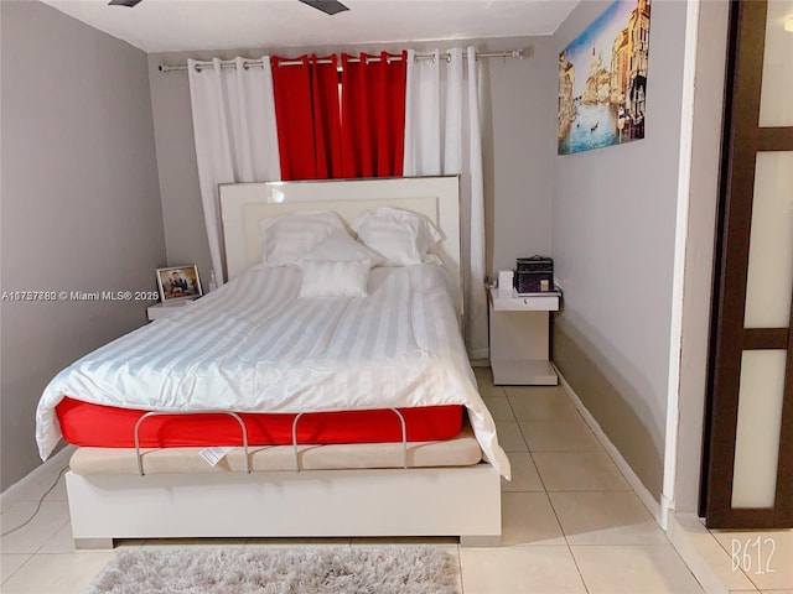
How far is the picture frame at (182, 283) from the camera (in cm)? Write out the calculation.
Edges: (157, 285), (201, 281)
Real span ≈ 30.4 cm
Apparent span = √((201 − 157)² + (285 − 281)²) = 44 px
Focal length ≈ 600 px
Distance = focal length × real span / apparent span = 600 × 30.4 / 44 = 414.5 cm
